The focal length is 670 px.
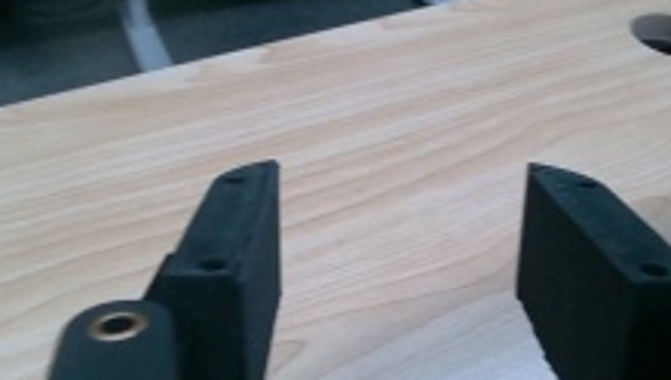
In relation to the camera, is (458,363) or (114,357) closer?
(114,357)

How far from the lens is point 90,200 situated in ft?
0.855

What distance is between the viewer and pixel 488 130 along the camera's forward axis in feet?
0.989

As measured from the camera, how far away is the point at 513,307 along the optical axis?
229mm

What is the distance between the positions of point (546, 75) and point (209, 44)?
4.194 ft

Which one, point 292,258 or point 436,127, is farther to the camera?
point 436,127

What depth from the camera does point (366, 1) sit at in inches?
67.11

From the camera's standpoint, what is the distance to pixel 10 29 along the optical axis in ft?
5.052

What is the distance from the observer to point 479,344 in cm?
21.8

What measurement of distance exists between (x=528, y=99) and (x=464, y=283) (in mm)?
122

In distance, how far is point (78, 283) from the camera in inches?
9.12

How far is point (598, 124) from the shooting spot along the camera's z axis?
30.6 centimetres

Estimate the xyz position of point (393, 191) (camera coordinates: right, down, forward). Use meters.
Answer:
(0.024, 0.001, 0.269)

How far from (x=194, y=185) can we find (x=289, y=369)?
93mm

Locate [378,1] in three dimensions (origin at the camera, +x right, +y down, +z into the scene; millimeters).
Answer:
(111, -485, 1707)

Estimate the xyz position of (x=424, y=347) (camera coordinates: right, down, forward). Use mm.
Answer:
(29, 51, 216)

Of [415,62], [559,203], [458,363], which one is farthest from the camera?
[415,62]

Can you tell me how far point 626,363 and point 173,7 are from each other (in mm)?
1688

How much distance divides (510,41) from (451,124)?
86mm

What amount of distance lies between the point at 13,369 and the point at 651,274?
0.195 m

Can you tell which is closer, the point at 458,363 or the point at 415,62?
the point at 458,363

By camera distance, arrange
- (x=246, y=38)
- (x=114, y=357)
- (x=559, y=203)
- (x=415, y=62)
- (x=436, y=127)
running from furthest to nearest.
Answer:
1. (x=246, y=38)
2. (x=415, y=62)
3. (x=436, y=127)
4. (x=559, y=203)
5. (x=114, y=357)

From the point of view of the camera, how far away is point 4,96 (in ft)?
4.431
